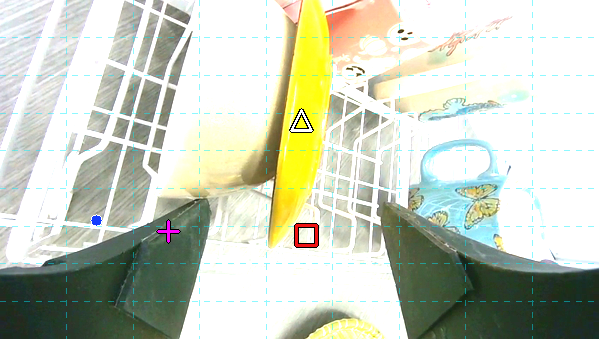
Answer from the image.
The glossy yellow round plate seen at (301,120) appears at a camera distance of 122 mm.
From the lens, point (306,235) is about 325 mm away.
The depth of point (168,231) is 102 mm.
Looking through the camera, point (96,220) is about 225 mm away.
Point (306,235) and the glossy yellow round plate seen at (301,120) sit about 222 mm from each other.
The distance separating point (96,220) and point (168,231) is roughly 164 mm.
